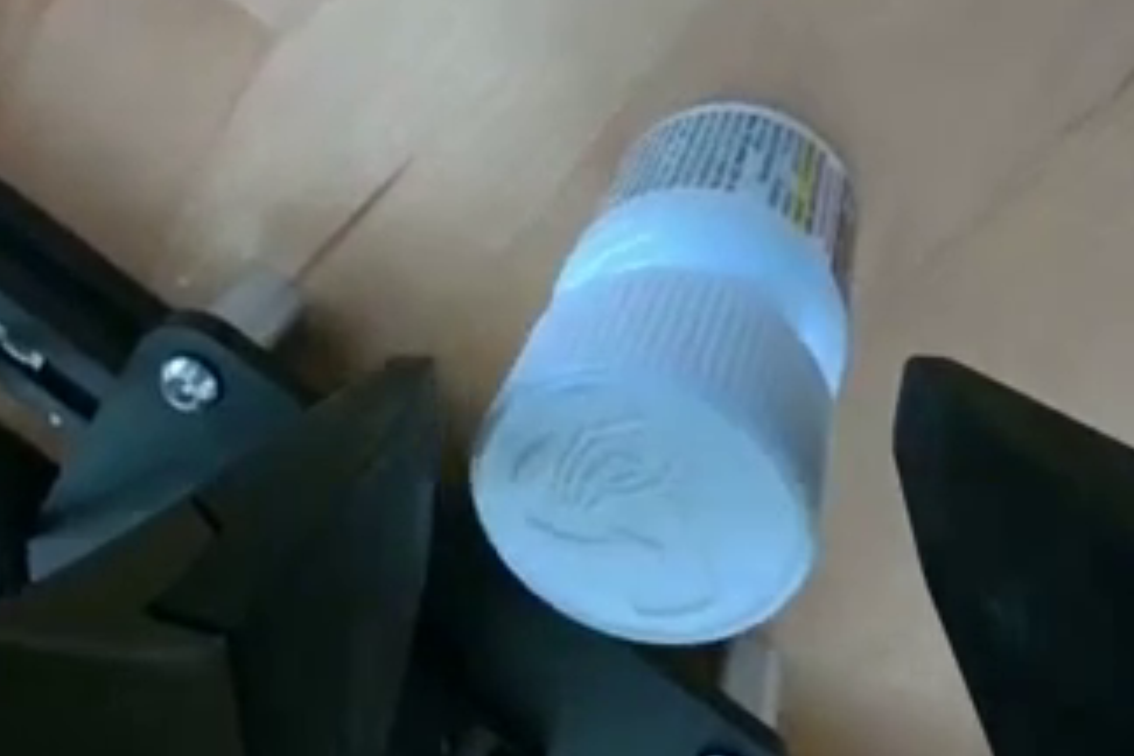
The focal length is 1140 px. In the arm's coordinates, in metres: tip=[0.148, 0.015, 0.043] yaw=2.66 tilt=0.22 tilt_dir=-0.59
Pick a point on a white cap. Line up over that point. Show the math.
White cap: at (649, 456)
Going straight down, the gripper lands at: (667, 425)
Error right in the image ≈ -0.001 m
Error up in the image ≈ 0.000 m
Image right, in the arm's axes = (cos(yaw), sin(yaw)) = (cos(2.66), sin(2.66)) = (-0.886, 0.463)
Image up, in the arm's axes = (-sin(yaw), cos(yaw)) = (-0.463, -0.886)
Move = error right × image right + error up × image up = -0.001 × (-0.886, 0.463) + 0.000 × (-0.463, -0.886) = (0.001, 0.000) m
Goal = tip + move = (0.148, 0.015) + (0.001, 0.000) = (0.149, 0.015) m
Length of the move = √(0.001² + 0.000²) = 0.001 m
Already lined up (within 0.02 m)? 0.001 < 0.02, so yes
